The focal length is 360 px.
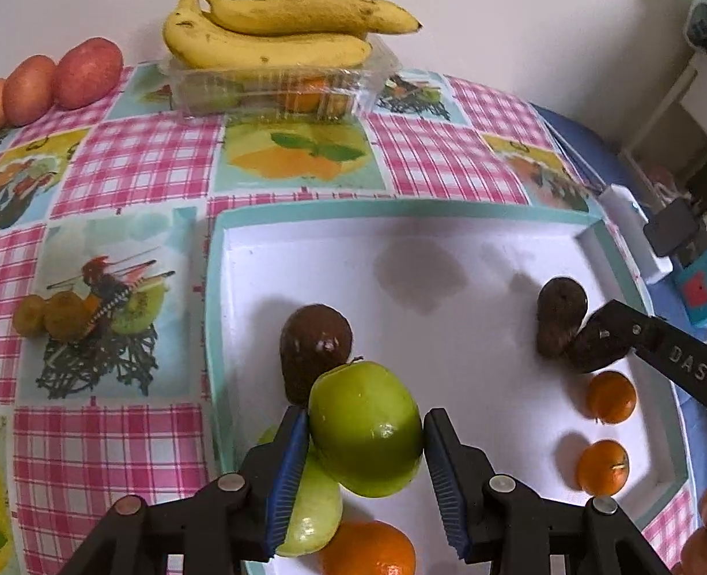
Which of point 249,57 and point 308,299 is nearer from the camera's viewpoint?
point 308,299

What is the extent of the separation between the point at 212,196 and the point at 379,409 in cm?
17.4

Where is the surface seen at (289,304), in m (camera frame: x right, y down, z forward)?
(-0.033, 0.009, 0.182)

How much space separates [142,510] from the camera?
0.06m

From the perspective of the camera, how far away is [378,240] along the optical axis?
0.21m

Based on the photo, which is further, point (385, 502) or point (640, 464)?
point (640, 464)

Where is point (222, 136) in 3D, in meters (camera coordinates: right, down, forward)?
(-0.101, -0.118, 0.244)

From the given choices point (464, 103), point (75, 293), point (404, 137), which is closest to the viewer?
point (75, 293)

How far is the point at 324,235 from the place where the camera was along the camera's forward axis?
0.20 meters

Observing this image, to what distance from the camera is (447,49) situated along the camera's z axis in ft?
1.20

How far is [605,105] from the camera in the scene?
1.412 feet

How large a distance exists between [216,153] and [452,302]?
0.629 feet

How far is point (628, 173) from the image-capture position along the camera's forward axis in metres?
0.43

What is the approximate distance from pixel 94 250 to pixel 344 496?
0.20 meters

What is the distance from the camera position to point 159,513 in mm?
61

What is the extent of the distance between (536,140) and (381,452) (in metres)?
0.41

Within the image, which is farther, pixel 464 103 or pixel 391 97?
pixel 464 103

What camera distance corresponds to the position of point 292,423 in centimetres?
9.9

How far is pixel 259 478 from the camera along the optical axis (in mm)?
74

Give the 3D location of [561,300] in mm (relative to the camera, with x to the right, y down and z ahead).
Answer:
(128, 6, 191)

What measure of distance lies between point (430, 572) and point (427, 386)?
3.88 inches

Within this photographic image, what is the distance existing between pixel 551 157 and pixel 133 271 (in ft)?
1.40

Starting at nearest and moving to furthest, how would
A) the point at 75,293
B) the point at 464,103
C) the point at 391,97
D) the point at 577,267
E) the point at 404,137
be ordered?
the point at 75,293 < the point at 577,267 < the point at 404,137 < the point at 391,97 < the point at 464,103
